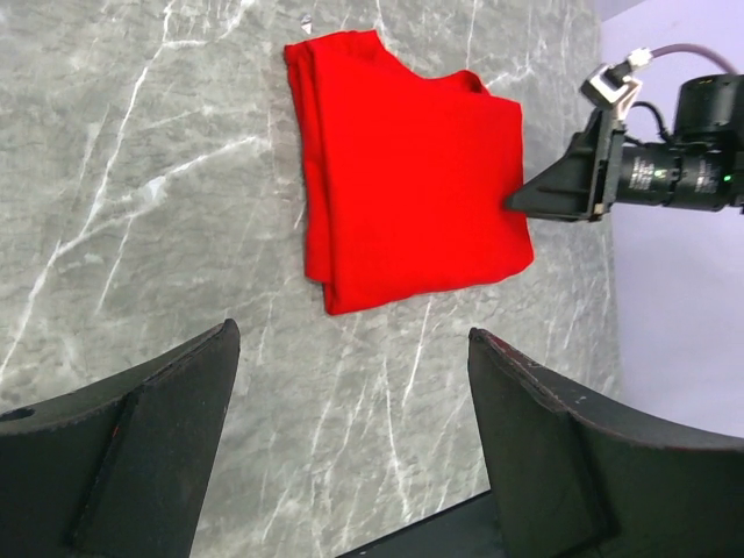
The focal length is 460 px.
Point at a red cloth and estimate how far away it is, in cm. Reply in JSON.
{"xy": [412, 157], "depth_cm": 39.6}
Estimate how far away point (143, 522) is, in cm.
8.9
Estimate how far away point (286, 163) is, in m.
0.340
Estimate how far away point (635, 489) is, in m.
0.055
